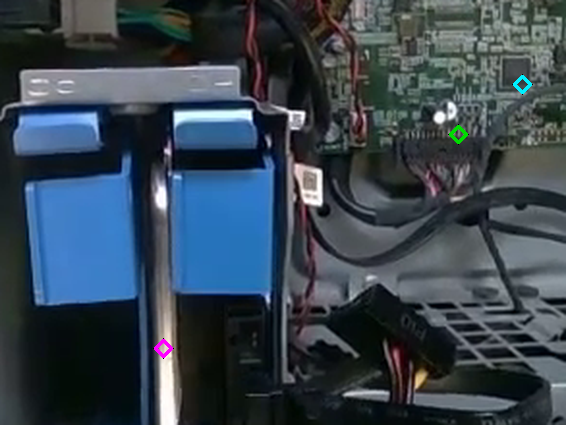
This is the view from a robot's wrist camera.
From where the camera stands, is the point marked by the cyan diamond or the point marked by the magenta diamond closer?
The point marked by the magenta diamond is nearer the lens.
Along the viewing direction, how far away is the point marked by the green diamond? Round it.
30 cm from the camera.
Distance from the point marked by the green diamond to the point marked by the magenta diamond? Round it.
Looks like 18 cm.
